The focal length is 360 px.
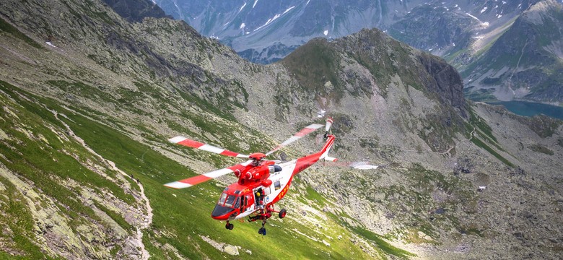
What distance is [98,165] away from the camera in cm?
4169

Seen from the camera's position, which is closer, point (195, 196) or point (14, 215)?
point (14, 215)

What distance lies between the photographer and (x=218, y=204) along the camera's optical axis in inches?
1068

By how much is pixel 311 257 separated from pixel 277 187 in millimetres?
24151

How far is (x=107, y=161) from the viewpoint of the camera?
155 ft

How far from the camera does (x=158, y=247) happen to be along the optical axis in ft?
105

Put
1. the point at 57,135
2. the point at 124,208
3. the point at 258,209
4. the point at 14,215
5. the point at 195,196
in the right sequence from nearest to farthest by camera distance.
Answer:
the point at 14,215, the point at 258,209, the point at 124,208, the point at 57,135, the point at 195,196

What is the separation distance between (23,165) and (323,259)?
1560 inches

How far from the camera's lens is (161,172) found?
192 ft

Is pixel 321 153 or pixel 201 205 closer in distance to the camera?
pixel 321 153

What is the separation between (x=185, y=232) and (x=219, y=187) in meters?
29.0

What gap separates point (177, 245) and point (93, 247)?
10034 millimetres

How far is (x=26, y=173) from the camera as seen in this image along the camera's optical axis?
95.0ft

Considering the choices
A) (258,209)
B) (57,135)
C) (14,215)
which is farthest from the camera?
(57,135)

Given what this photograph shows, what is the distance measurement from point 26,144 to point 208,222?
67.6 feet

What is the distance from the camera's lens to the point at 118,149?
5803 cm

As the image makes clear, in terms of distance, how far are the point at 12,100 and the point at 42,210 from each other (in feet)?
105

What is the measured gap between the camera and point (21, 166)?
1160 inches

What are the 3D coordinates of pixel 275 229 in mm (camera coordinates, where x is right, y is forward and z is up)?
(-943, 55625, -15256)

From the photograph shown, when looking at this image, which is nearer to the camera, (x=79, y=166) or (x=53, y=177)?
(x=53, y=177)

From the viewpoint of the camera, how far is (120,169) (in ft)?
152

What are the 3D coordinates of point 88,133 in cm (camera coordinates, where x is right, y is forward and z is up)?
(-3040, 5697, -51)

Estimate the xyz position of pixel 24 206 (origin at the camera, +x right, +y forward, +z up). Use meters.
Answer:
(-16.18, 22.75, -4.79)
